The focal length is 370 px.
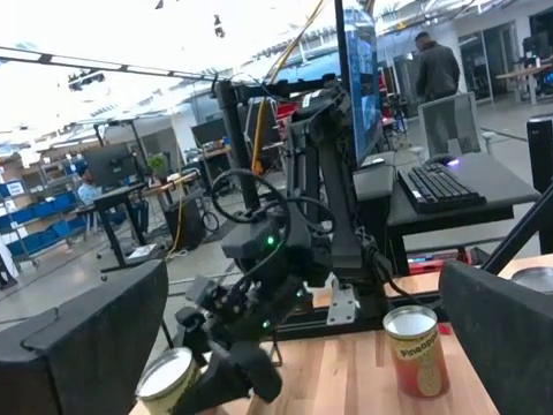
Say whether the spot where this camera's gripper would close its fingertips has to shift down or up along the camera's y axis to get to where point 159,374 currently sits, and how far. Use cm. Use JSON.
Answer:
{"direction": "down", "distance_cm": 16.5}

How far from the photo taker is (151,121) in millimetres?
5066

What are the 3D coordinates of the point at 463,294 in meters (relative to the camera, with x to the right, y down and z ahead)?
(0.048, 0.022, 0.096)

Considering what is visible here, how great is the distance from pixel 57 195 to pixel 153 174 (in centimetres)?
147.0

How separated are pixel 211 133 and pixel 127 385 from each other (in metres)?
5.309

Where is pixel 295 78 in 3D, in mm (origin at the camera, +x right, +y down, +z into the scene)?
(61, -416, 1213)

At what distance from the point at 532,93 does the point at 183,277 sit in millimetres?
4566

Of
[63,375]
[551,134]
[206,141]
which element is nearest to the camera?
[63,375]

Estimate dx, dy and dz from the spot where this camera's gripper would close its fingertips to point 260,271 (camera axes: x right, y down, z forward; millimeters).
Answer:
(-27, 55, 327)

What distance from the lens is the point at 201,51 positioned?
4563mm

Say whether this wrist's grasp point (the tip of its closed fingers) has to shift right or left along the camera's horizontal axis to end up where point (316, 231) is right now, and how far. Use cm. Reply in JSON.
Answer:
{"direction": "right", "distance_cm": 4.4}

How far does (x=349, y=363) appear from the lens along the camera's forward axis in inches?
23.00

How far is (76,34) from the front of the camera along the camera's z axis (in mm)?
3740

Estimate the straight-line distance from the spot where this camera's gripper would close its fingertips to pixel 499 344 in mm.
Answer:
50

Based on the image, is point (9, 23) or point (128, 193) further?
point (128, 193)

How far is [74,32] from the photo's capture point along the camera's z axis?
3.725 m

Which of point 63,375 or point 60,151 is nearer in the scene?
point 63,375

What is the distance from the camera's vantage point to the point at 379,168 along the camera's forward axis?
3.980ft

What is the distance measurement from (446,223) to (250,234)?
668 mm

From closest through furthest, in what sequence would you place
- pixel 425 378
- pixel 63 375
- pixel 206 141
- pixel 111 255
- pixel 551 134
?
pixel 63 375
pixel 425 378
pixel 551 134
pixel 111 255
pixel 206 141

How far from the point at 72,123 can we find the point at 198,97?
5.708 ft

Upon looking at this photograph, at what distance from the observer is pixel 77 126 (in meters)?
5.011

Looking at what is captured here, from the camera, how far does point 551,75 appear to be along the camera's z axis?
174.31 inches

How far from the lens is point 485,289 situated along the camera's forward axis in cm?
8.8

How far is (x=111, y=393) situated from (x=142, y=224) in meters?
5.067

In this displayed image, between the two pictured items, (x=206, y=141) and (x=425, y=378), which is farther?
(x=206, y=141)

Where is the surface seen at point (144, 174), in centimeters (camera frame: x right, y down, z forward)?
(-162.7, -40.4, 457.6)
